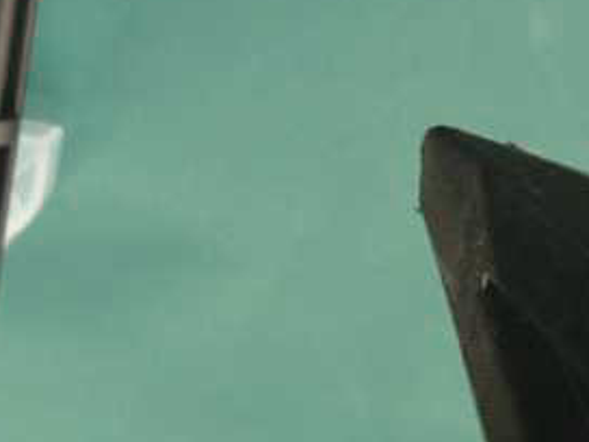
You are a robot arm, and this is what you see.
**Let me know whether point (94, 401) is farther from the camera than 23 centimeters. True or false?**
True

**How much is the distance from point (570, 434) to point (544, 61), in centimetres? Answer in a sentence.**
The actual distance between point (570, 434) and point (544, 61) is close to 24.8 centimeters.

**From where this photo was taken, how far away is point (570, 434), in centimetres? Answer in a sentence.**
The z-distance from the camera to point (570, 434) is 12.8 centimeters.

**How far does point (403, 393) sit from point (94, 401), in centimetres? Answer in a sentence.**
The segment joining point (94, 401) and point (403, 393) has a length of 8.9 centimeters.

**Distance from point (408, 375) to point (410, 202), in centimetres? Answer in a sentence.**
Between point (410, 202) and point (408, 375), the distance is 5.0 centimeters.

